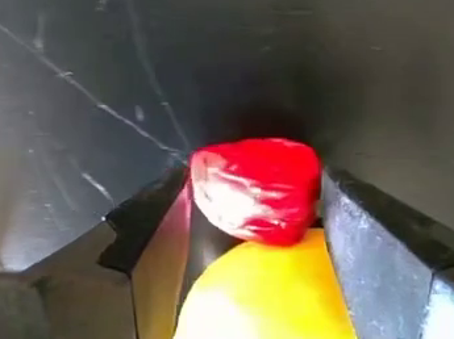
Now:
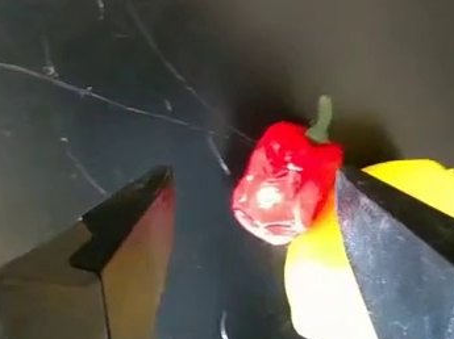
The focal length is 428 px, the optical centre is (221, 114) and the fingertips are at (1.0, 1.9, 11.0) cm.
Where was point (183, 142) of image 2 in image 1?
[144, 153]
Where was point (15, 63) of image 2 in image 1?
[8, 28]
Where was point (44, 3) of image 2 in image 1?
out of view
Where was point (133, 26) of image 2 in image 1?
[127, 28]
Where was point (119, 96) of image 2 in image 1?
[94, 89]
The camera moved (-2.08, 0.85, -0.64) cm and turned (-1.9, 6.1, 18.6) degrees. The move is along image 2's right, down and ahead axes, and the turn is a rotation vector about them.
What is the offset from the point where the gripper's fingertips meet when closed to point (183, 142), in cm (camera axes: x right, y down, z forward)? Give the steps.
Same point in image 1: (144, 153)
Lens distortion: small
With the camera's turn undone = (144, 153) rotated by (1.9, -6.1, -18.6) degrees = (112, 170)
Disparity in x = 112 - 183 = -71 px
Pixels from centre = 112 - 221 = -109 px
Depth = (focal length * move right - pixels from centre * move ahead) / disparity = (428 * (-2.08) - (-109) * (-0.64)) / (-71) = (-890.24 - 69.76) / (-71) = -960 / (-71) = 13.5 cm
Right of the camera = (x - centre x) * depth / focal length = (183 - 221) * 13.5 / 428 = -1.2 cm
Down from the camera = (y - centre y) * depth / focal length = (142 - 114) * 13.5 / 428 = 0.9 cm
Offset = (right, down, depth) - fingertips = (-1.2, 0.9, 13.5) - (1.0, 1.9, 11.0) = (-2.2, -1.0, 2.5) cm
Would closing now pinch that exact spot? no
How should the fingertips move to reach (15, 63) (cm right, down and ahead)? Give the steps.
Same point in image 1: (8, 28)
Lens distortion: small
With the camera's turn undone = (8, 28) rotated by (1.9, -6.1, -18.6) degrees = (-73, 93)
Disparity in x = -73 - 15 = -88 px
Pixels from centre = -73 - 221 = -294 px
Depth = (focal length * move right - pixels from centre * move ahead) / disparity = (428 * (-2.08) - (-294) * (-0.64)) / (-88) = (-890.24 - 188.16) / (-88) = -1078.4 / (-88) = 12.3 cm
Right of the camera = (x - centre x) * depth / focal length = (15 - 221) * 12.3 / 428 = -5.9 cm
Down from the camera = (y - centre y) * depth / focal length = (63 - 114) * 12.3 / 428 = -1.5 cm
Offset = (right, down, depth) - fingertips = (-5.9, -1.5, 12.3) - (1.0, 1.9, 11.0) = (-6.9, -3.4, 1.3) cm
Would closing now pinch that exact spot? no
